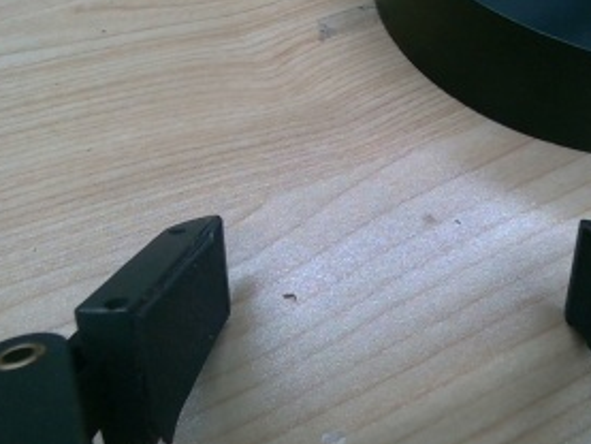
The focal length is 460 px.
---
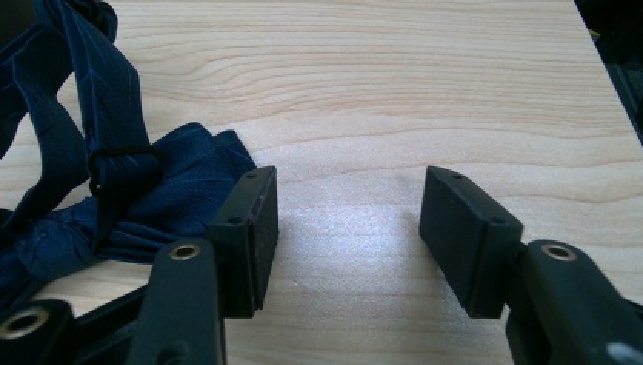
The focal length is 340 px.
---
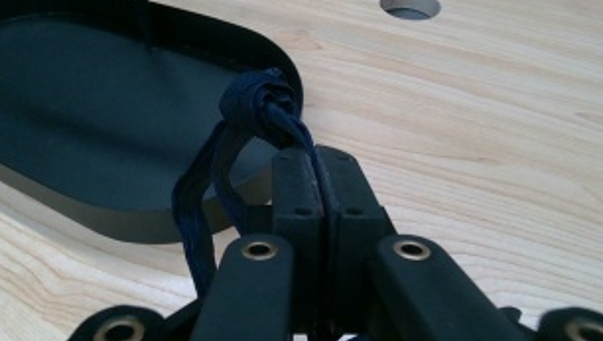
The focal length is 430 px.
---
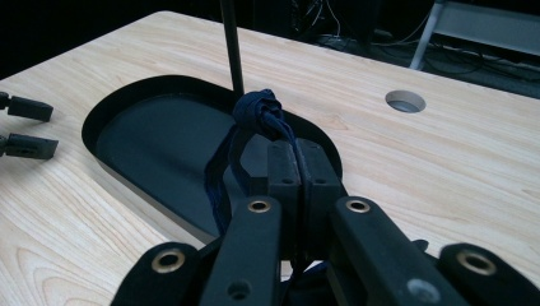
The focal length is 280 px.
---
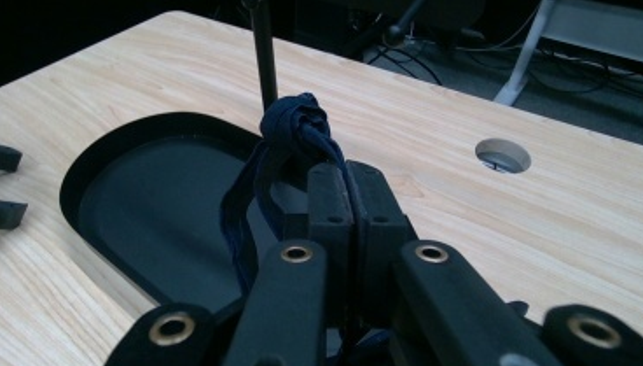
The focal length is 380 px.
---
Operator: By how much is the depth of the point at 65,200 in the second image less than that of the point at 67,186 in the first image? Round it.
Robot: 0.02 meters.
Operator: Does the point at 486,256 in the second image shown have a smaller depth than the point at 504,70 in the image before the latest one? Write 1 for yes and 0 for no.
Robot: 1
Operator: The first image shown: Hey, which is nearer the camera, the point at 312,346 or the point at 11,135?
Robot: The point at 312,346.
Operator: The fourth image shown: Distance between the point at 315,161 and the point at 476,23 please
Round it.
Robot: About 1.60 meters.
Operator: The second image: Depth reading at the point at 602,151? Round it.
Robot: About 0.13 meters.
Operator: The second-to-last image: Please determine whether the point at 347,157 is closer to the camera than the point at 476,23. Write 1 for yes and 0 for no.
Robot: 1
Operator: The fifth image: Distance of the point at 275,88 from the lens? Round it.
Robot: About 0.27 meters.
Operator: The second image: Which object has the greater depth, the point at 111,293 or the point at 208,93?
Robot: The point at 208,93.
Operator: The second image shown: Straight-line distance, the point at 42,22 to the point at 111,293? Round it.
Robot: About 0.08 meters.
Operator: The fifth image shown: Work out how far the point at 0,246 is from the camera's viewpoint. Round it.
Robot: About 0.29 meters.
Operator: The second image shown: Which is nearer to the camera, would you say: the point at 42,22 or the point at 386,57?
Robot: The point at 42,22.
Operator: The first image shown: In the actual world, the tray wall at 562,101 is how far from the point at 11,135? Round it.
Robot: About 0.15 meters.
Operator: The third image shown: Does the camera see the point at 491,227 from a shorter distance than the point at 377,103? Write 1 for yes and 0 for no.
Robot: 1
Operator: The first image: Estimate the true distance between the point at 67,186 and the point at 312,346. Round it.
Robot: About 0.08 meters.
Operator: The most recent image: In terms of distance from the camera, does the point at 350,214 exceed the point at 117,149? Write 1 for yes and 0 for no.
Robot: 0
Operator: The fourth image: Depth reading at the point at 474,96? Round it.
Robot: About 0.36 meters.
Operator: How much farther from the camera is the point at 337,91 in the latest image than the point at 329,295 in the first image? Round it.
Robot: 0.33 meters.
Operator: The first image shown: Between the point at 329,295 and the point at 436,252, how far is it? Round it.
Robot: About 0.03 meters.
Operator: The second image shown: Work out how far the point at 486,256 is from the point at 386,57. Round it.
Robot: About 0.11 meters.
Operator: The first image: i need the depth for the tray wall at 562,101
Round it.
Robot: About 0.11 meters.
